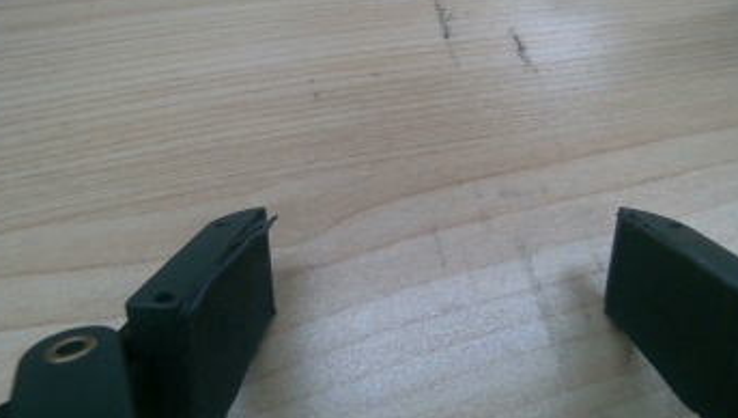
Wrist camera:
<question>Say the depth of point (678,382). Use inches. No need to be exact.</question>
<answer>It's about 3 inches away.</answer>
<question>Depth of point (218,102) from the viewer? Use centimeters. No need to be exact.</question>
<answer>Close to 14 centimeters.</answer>
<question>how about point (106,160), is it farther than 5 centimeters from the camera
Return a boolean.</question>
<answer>true</answer>
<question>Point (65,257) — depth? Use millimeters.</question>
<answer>About 114 millimeters from the camera.</answer>
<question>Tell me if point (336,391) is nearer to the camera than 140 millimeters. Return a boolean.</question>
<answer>true</answer>
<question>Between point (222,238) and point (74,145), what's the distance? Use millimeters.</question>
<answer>I get 78 millimeters.</answer>
